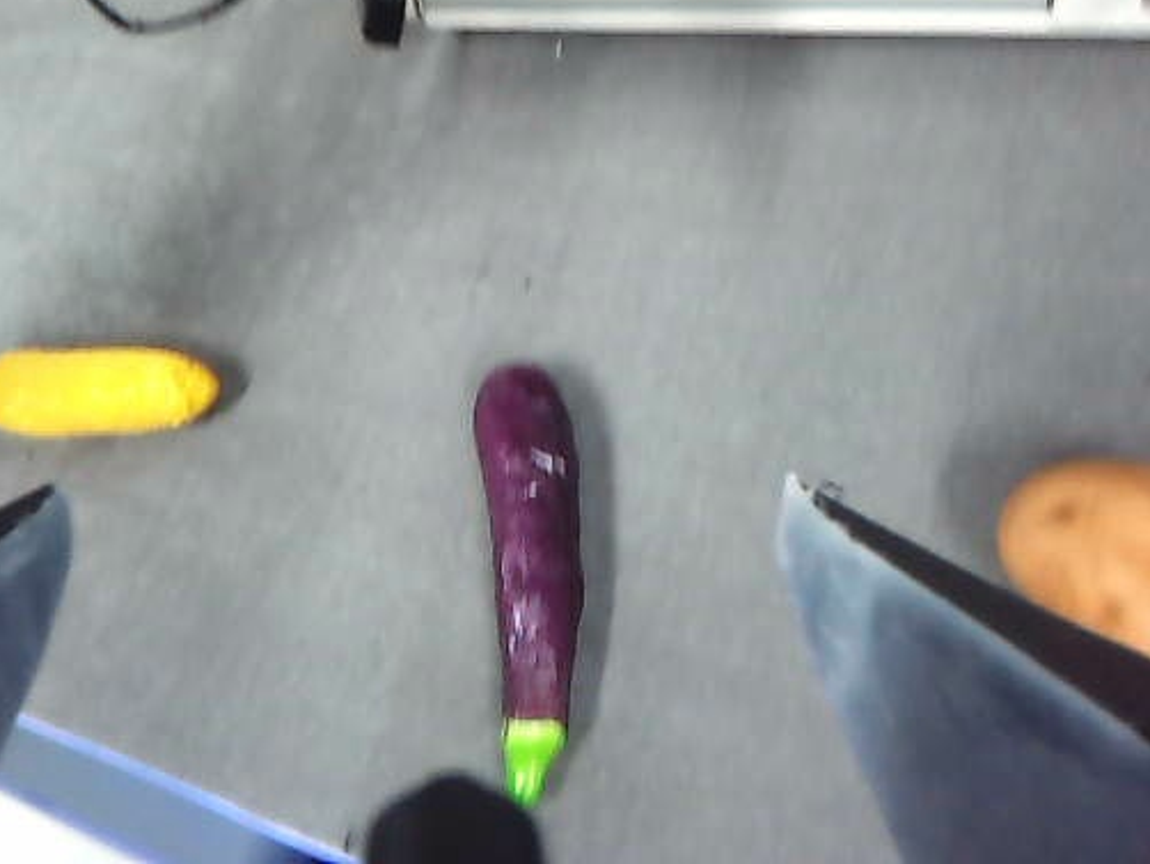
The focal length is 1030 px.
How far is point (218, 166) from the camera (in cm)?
59.2
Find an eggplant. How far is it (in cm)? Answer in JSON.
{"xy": [532, 535], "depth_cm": 39.0}
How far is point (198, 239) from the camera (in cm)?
57.2
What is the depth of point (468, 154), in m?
0.532
